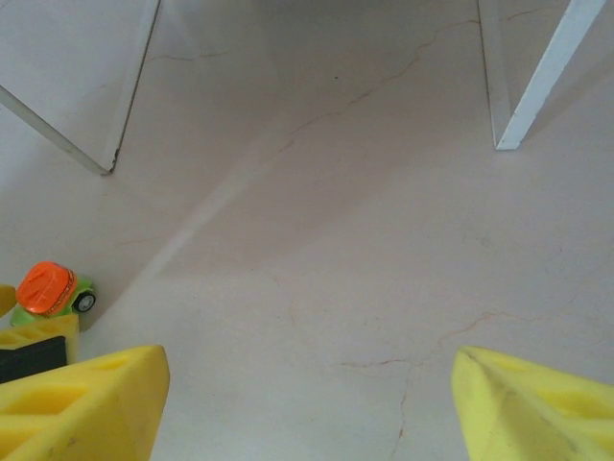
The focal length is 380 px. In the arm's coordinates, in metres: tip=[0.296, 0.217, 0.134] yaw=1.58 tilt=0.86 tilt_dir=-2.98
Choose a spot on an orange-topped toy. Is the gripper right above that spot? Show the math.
Orange-topped toy: pixel (52, 292)
Spot straight below the gripper: (348, 374)
Error right in the image ≈ -0.169 m
Error up in the image ≈ 0.043 m
Image right, in the arm's axes = (cos(yaw), sin(yaw)) = (cos(1.58), sin(1.58)) = (-0.009, 1.000)
Image up, in the arm's axes = (-sin(yaw), cos(yaw)) = (-1.000, -0.009)
Move = error right * image right + error up * image up = -0.169 * (-0.009, 1.000) + 0.043 * (-1.000, -0.009) = (-0.041, -0.169) m
Target = tip + move = (0.296, 0.217) + (-0.041, -0.169) = (0.255, 0.048) m
Length of the move = sqrt((-0.041)^2 + (-0.169)^2) = 0.174 m
Lined up (within 0.02 m)? 0.174 >= 0.02, so no
